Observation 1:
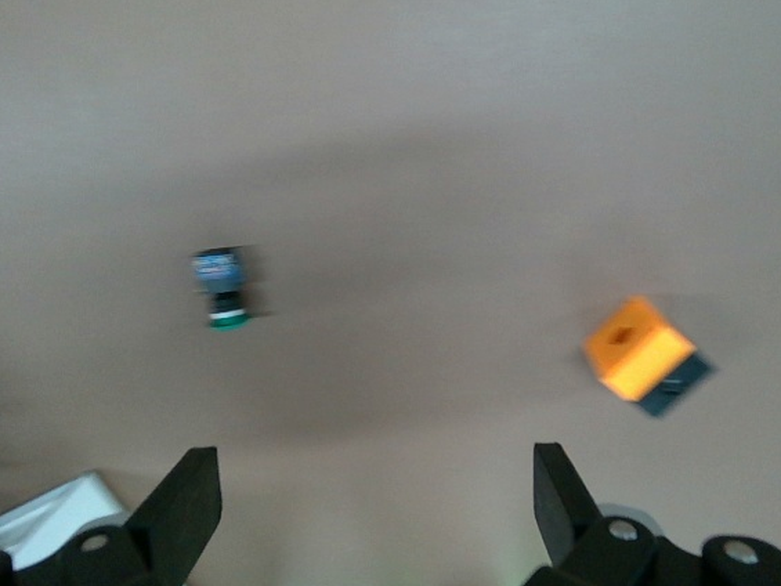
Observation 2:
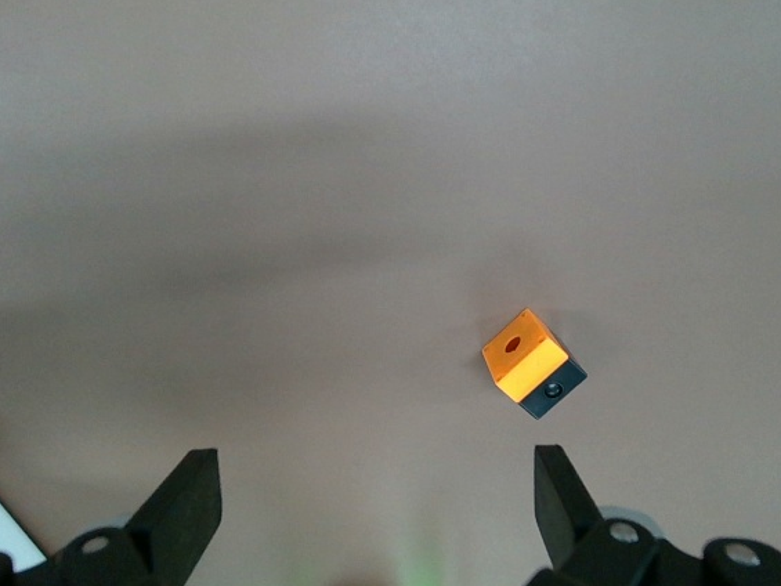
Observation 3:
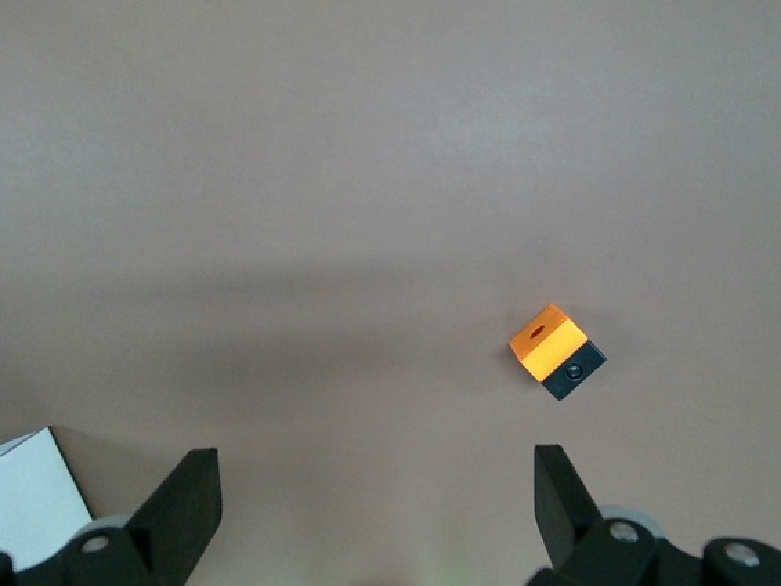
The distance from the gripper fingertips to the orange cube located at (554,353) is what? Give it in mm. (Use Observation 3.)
447
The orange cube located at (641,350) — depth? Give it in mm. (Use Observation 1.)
460
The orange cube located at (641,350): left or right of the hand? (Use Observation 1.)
right
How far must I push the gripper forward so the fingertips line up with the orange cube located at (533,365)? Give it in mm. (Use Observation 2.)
357
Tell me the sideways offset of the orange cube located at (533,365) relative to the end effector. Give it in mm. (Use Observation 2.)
right 133
